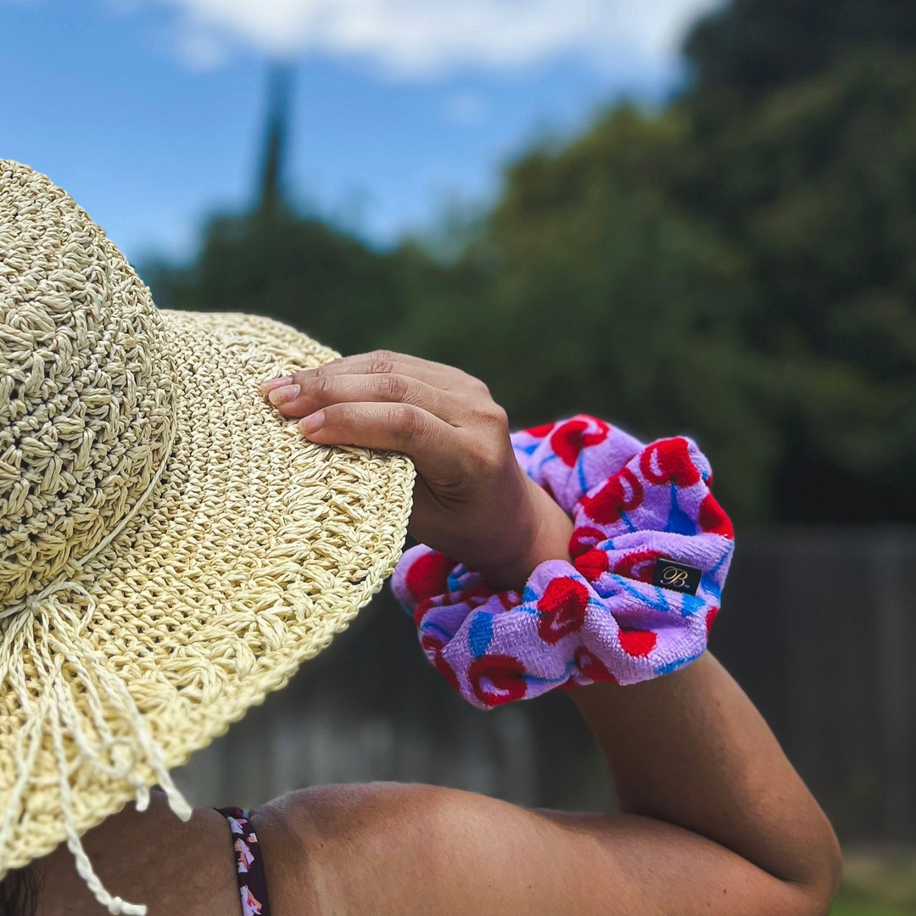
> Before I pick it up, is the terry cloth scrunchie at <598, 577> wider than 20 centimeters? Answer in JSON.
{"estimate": false}
